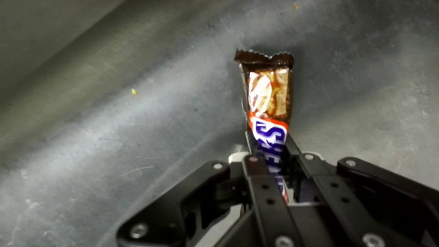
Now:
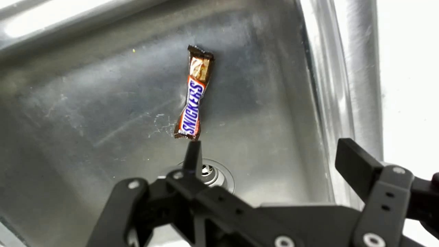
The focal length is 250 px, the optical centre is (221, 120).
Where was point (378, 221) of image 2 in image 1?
on the gripper
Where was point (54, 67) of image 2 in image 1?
[1, 157]
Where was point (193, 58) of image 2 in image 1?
[252, 75]
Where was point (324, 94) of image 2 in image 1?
out of view
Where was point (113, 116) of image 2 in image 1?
[123, 214]
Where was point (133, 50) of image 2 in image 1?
[131, 90]
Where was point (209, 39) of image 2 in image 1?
[271, 32]
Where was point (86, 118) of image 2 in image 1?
[80, 229]
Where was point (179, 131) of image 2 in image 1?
hidden
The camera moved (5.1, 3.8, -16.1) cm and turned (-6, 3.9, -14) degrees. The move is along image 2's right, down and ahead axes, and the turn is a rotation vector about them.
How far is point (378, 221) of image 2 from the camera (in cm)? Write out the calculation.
Match in image 1: it moves with the camera, so can't triangulate
Depth: about 7.6 cm
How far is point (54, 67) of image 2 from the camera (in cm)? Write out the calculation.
Match in image 1: (1, 157)
Lens distortion: small
With the camera's turn undone = (1, 157) rotated by (6, -3.9, 14) degrees = (-31, 72)
Shift in x = -31 - 54 = -85 px
Pixels from centre = -31 - 221 = -252 px
Depth = (focal length * move right - pixels from centre * move ahead) / shift = (250 * 5.1 - (-252) * (-16.1)) / (-85) = (1275 - 4057.2) / (-85) = -2782.2 / (-85) = 32.7 cm
